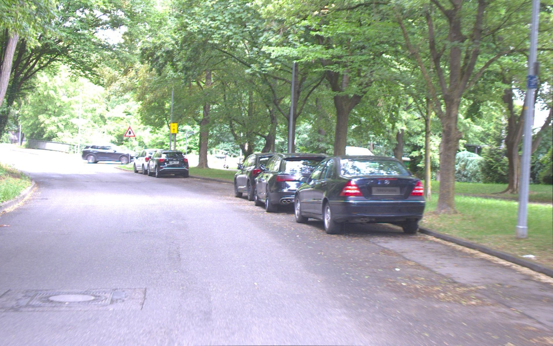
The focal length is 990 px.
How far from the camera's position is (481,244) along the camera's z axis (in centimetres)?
1525

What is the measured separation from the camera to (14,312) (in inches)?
363

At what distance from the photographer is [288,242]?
1634 cm

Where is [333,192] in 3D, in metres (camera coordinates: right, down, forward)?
(1.03, 0.40, 17.24)

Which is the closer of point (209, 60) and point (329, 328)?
point (329, 328)

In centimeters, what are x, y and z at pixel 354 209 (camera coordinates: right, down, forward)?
(137, 68, 1705)

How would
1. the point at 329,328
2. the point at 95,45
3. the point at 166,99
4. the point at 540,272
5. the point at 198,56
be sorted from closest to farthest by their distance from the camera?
the point at 329,328 → the point at 540,272 → the point at 198,56 → the point at 95,45 → the point at 166,99

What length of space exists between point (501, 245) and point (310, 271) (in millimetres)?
3789

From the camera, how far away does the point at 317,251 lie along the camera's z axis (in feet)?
48.9

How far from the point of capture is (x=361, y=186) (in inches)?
668

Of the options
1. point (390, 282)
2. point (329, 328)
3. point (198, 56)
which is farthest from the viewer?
point (198, 56)

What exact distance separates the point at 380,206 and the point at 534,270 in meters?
4.72

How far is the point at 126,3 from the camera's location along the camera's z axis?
47031 mm

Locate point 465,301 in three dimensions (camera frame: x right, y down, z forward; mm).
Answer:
(1940, 1332, 10040)

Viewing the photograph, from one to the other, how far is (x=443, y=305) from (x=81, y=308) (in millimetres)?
3573

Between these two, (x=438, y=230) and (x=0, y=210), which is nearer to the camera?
(x=438, y=230)

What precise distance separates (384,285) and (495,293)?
48.2 inches

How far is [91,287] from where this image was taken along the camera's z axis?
35.8 ft

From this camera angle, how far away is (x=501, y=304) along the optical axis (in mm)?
10001

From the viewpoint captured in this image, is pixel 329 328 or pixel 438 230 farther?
pixel 438 230

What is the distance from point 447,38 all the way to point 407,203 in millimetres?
6561

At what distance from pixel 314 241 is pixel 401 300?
6.63 meters

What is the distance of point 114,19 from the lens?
53.6m
